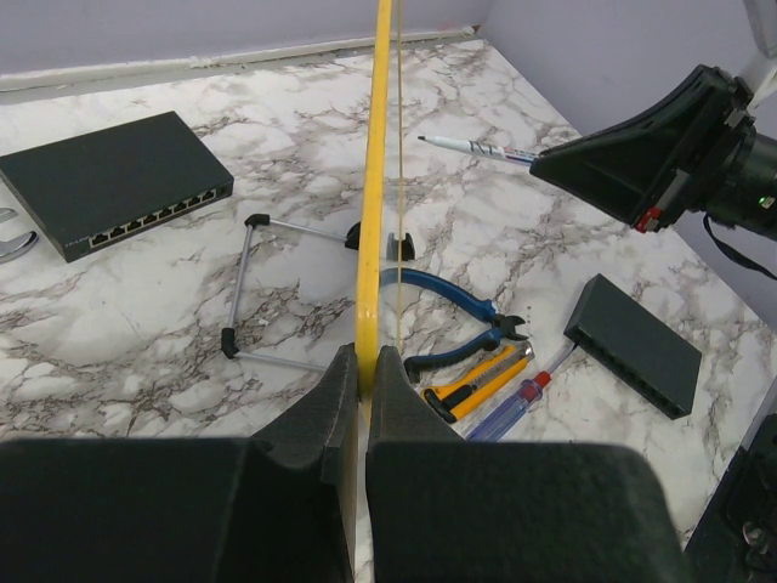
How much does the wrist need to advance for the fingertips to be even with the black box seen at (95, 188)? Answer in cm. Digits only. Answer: 24
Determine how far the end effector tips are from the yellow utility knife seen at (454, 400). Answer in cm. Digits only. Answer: 29
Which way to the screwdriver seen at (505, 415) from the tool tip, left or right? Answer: right
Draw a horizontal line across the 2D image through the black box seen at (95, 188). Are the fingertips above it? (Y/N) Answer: N
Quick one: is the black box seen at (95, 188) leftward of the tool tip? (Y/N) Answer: Y
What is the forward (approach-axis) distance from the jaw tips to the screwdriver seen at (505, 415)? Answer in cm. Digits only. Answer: 12
